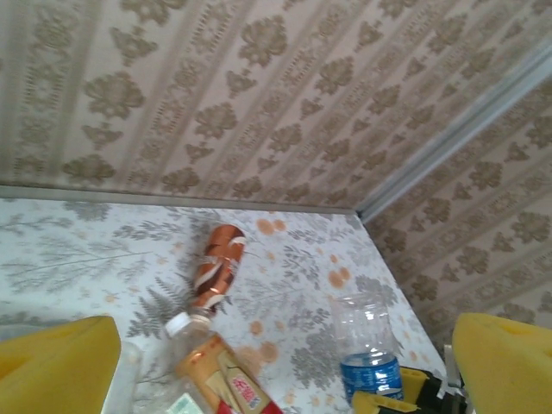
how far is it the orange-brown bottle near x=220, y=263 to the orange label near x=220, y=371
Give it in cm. Close to 14.7 centimetres.
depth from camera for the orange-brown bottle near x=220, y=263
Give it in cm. Somewhere near 47.3 centimetres.
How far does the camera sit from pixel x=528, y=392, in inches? Roughly 2.7 inches.
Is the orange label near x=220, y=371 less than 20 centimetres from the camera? No.
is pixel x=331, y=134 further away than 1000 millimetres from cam No.
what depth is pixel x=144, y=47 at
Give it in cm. Estimated at 36.9 centimetres.
